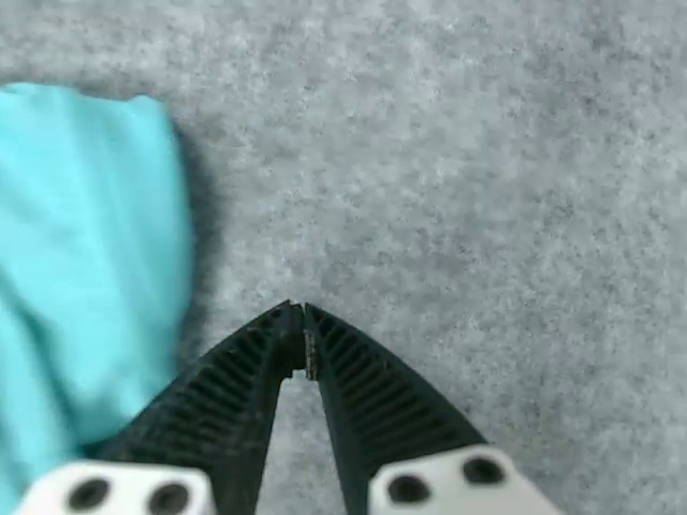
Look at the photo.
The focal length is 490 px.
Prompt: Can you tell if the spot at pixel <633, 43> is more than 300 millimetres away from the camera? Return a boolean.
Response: false

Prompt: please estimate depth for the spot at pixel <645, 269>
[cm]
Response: 16.2 centimetres

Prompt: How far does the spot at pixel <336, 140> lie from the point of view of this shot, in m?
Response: 0.140 metres

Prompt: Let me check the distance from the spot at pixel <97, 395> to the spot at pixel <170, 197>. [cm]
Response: 5.2 centimetres

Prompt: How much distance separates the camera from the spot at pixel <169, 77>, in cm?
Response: 13.0 centimetres

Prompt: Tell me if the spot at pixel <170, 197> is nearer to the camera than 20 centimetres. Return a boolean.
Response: true

